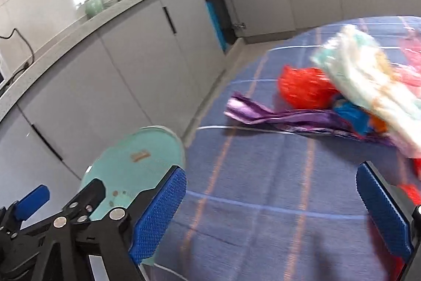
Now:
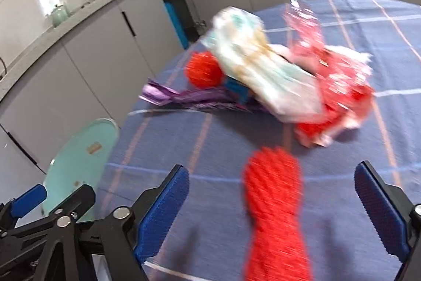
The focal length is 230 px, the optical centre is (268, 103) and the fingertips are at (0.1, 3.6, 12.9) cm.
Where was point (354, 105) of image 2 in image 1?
out of view
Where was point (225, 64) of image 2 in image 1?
[357, 92]
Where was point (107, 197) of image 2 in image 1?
[189, 234]
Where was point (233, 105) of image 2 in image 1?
[347, 133]
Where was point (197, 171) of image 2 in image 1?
[311, 207]
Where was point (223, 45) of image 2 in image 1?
[351, 68]
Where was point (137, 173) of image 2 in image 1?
[229, 207]
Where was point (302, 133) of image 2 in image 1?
out of view
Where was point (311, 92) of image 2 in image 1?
out of view
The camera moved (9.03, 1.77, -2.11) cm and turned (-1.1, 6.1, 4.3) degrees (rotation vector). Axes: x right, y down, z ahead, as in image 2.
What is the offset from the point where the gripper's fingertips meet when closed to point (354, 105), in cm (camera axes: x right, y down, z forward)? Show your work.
In image 1: out of view, so can't triangulate
Depth: about 17.8 cm
Right of the camera: about 7.1 cm
Down from the camera: about 0.2 cm
Offset = (right, down, depth) - fingertips = (7.1, 0.2, 17.8) - (0.1, 3.6, 12.9) = (7.0, -3.4, 4.9) cm
If I closed now, would that point be between the fingertips? no
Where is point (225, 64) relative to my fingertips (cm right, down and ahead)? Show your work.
In image 1: (357, 92)
Lens distortion: small
With the camera's turn undone = (357, 92) rotated by (1.1, -6.1, -4.3) degrees = (329, 82)
Disparity in x = 329 - 225 = 104 px
Pixels from centre = 329 - 268 = 61 px
Depth = (focal length * move right - pixels from centre * move ahead) / disparity = (230 * 9.03 - 61 * (-2.11)) / 104 = (2076.9 - (-128.71)) / 104 = 2205.61 / 104 = 21.2 cm
Right of the camera = (x - centre x) * depth / focal length = (225 - 268) * 21.2 / 230 = -4.0 cm
Down from the camera = (y - centre y) * depth / focal length = (64 - 103) * 21.2 / 230 = -3.6 cm
Offset = (right, down, depth) - fingertips = (-4.0, -3.6, 21.2) - (0.1, 3.6, 12.9) = (-4.1, -7.2, 8.3) cm
If I closed now, would that point be between the fingertips? no
